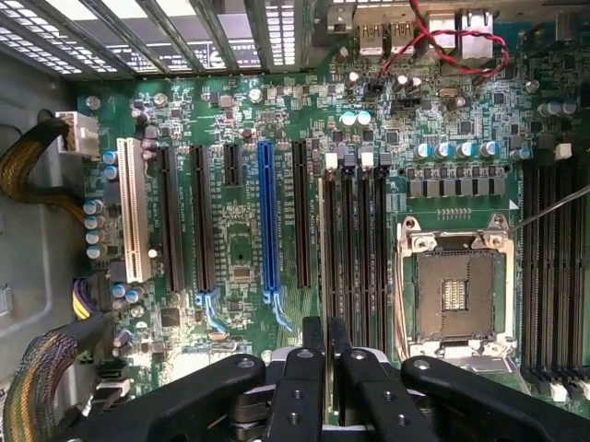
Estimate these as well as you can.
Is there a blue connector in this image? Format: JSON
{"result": true}
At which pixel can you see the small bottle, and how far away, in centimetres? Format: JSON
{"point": null, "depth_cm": null}
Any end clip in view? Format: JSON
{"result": true}
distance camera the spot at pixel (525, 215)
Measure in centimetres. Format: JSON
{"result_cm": 22}
